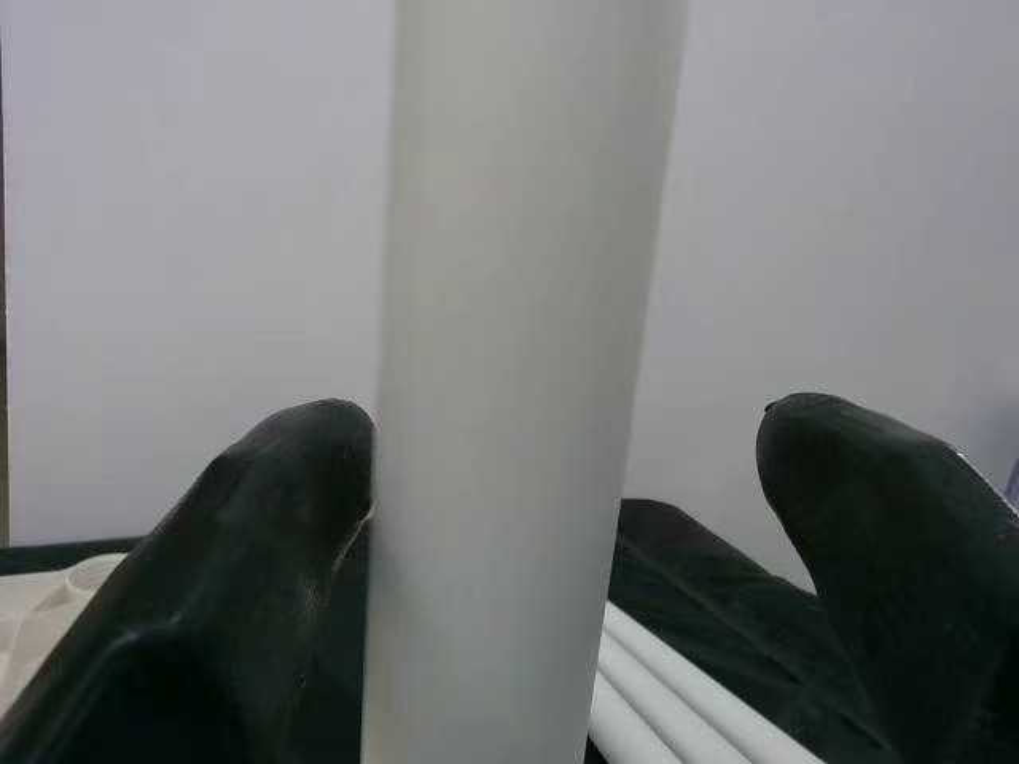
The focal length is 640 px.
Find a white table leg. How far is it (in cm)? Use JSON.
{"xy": [510, 398], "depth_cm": 7.8}
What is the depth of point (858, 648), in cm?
7.5
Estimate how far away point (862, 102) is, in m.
0.803
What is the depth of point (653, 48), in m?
0.078
